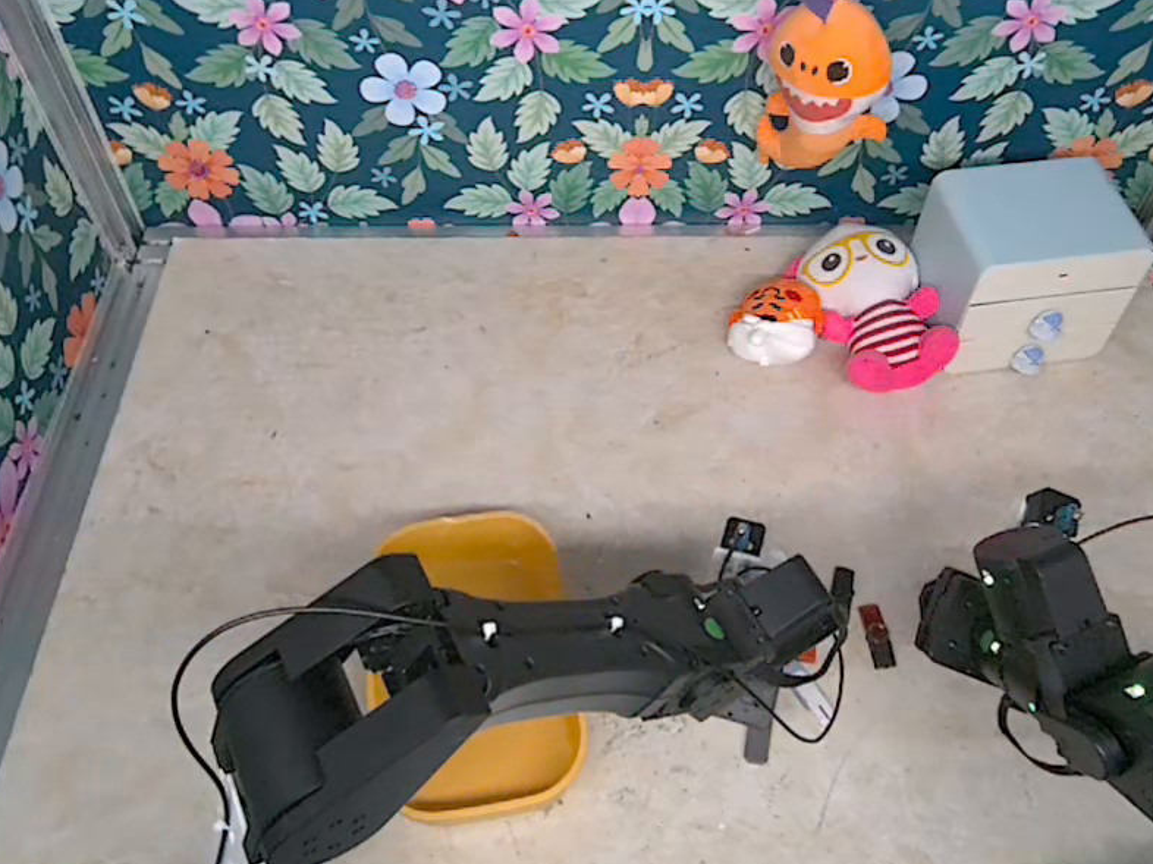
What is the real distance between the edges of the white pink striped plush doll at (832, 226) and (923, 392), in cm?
19.3
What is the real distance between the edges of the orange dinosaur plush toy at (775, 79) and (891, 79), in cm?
10.5
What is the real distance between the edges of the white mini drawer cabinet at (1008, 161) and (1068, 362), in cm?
21.0
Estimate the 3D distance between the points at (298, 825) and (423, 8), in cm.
78.4
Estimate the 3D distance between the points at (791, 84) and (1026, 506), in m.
0.446
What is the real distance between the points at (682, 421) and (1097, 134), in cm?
56.3
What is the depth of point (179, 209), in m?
1.251
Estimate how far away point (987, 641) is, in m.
0.744
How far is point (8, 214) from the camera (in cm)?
105.2
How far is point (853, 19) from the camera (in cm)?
98.5
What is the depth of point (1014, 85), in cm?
112.3
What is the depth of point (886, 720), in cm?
88.8
